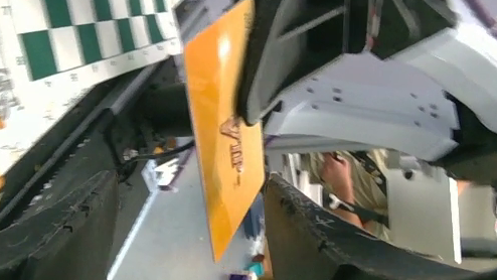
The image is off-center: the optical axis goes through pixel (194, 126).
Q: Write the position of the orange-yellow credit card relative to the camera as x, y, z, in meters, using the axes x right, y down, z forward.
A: (0.012, 0.005, 0.152)
